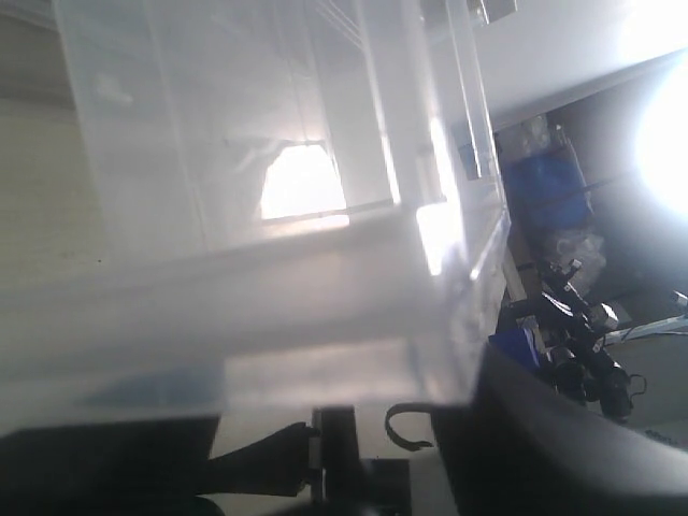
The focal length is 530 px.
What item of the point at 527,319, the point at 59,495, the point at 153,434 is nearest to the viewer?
the point at 59,495

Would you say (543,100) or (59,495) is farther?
(543,100)

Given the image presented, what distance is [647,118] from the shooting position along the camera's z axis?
249.0cm

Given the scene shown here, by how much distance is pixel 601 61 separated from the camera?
1.887 meters

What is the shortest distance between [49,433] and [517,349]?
2.777 feet

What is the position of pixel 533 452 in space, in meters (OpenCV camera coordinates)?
(0.025, 0.028, 0.069)

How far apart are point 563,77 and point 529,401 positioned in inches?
82.42

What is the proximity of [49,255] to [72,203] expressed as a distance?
34mm

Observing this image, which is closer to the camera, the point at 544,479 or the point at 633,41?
the point at 544,479

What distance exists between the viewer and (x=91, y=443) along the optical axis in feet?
0.219

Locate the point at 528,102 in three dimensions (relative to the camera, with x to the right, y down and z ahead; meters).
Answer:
(0.745, -0.525, 2.127)

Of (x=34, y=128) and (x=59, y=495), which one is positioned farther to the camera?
(x=34, y=128)

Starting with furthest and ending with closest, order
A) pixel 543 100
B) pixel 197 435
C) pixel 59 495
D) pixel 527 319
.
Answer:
pixel 543 100 → pixel 527 319 → pixel 197 435 → pixel 59 495

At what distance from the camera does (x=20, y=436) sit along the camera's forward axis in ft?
0.221

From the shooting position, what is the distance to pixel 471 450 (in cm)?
9.5

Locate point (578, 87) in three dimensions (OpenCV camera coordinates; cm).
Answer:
(94.3, -58.3, 212.4)

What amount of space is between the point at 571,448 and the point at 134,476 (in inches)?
2.14

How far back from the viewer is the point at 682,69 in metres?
2.219

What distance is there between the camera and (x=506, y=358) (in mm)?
95

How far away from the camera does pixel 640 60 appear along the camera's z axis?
2.070 meters

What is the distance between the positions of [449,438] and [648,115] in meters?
2.811

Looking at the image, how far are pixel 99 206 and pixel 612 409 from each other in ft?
3.635

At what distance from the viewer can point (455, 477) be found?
104 millimetres
